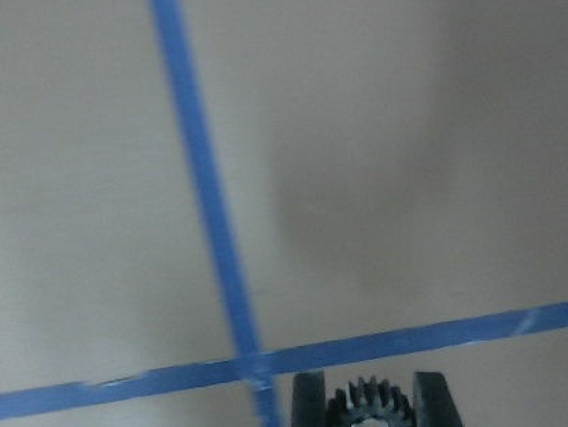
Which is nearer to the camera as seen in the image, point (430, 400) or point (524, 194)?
point (430, 400)

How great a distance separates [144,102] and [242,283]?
0.07 m

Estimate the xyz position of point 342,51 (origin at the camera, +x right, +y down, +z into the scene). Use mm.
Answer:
(21, -57, 221)

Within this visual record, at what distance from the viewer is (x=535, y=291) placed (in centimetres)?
23.6

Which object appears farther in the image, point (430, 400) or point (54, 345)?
point (54, 345)

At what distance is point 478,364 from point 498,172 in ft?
0.24

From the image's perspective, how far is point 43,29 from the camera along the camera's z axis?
0.726 ft

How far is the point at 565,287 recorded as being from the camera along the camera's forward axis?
0.773 feet

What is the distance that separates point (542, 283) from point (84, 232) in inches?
6.69

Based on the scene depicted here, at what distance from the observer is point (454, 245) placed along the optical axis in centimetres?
23.3

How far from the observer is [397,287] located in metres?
0.24

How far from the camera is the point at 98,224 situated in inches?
9.22

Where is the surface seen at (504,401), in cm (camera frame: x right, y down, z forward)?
(8.5, 7.2, 24.5)

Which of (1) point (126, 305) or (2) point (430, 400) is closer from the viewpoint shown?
(2) point (430, 400)

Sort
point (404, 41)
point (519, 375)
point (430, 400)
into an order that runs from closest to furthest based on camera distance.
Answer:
1. point (430, 400)
2. point (404, 41)
3. point (519, 375)

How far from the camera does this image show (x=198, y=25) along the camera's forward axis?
0.722 ft

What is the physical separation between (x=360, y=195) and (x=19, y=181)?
122mm

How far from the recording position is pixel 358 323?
0.786 feet

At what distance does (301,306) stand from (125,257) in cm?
6.7

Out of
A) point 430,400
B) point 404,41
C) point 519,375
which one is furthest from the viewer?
point 519,375

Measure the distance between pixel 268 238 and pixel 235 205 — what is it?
0.02 meters

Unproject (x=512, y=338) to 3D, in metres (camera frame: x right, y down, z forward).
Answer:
(0.087, 0.047, 0.240)

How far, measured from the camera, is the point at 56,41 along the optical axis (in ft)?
0.73
